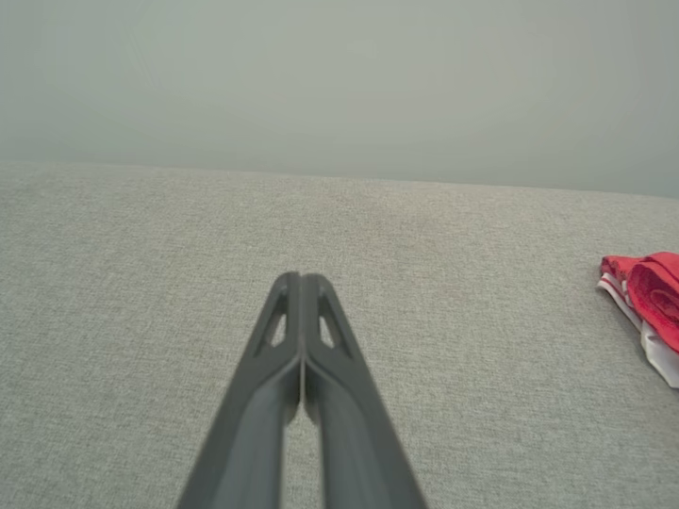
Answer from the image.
**Question:** For this image, determine the depth of point (660, 326).
**Answer:** Approximately 27.3 cm.

**Question:** Let me check the distance from point (610, 295) to point (278, 49).
**Answer:** Straight line: 46.0 cm.

**Question:** Which is the far one, point (238, 83) or point (610, 295)?
**Answer:** My answer is point (238, 83).

**Question:** Work out how far point (421, 31) is from the camera's viewpoint.
**Answer:** It's 55.0 cm away.

**Question:** Please tell me whether point (278, 49) or point (505, 455) is farther from the camera.
**Answer:** The more distant is point (278, 49).

**Question:** How far would I have to move to get from point (660, 326) to point (558, 327) in a straight line?
**Answer:** I'd say 5.0 cm.

